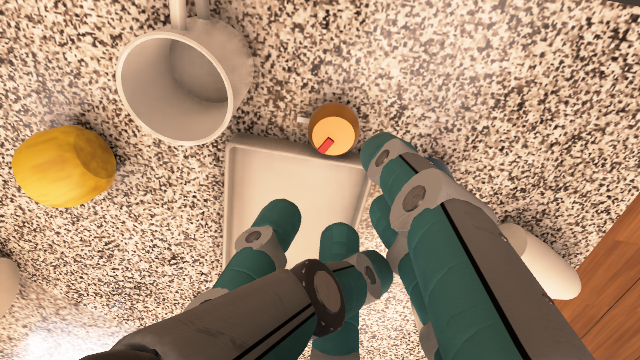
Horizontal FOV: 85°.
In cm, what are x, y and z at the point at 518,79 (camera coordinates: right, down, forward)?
(19.2, -9.7, 33.8)

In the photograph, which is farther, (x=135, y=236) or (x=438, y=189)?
(x=135, y=236)

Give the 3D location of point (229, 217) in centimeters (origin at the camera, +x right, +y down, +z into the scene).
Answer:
(-11.1, 4.6, 42.8)

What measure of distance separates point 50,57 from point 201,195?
8.12 inches

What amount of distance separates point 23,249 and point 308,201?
430 millimetres

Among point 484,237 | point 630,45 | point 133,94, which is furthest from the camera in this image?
point 630,45

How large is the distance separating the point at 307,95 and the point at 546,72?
0.758 ft

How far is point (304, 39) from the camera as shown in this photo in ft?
1.078

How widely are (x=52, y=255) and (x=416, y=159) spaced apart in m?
0.598

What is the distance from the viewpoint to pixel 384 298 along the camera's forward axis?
52.5cm

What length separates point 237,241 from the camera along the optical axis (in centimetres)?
13.6

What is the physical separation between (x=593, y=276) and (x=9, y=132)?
227.0cm

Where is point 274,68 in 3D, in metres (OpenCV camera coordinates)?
(-0.045, -0.110, 0.345)

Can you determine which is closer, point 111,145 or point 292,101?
point 292,101

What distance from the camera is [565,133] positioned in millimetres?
366

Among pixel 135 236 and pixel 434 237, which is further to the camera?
pixel 135 236

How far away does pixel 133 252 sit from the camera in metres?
0.498

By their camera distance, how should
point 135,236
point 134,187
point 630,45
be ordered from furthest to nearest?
point 135,236, point 134,187, point 630,45

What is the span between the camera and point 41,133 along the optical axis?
0.350 meters

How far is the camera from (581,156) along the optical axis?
380 millimetres

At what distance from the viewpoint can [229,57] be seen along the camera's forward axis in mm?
277

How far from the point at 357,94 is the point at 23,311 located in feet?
2.182

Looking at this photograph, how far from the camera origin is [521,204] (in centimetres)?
41.8
